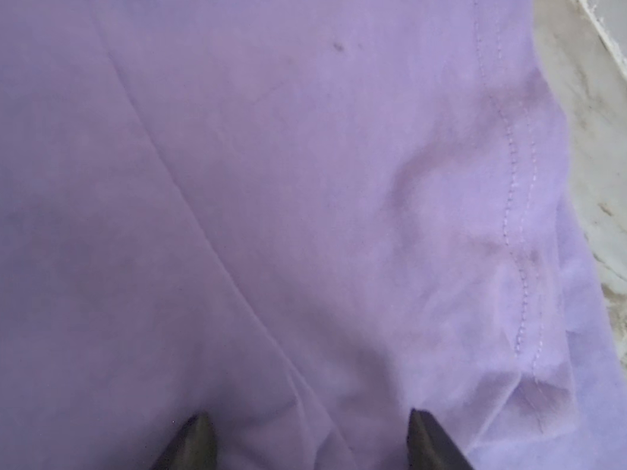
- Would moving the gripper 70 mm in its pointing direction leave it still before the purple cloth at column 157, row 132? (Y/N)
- N
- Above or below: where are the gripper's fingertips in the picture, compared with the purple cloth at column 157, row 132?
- below
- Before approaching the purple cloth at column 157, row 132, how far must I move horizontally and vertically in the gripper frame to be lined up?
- left 1.4 in and up 2.4 in
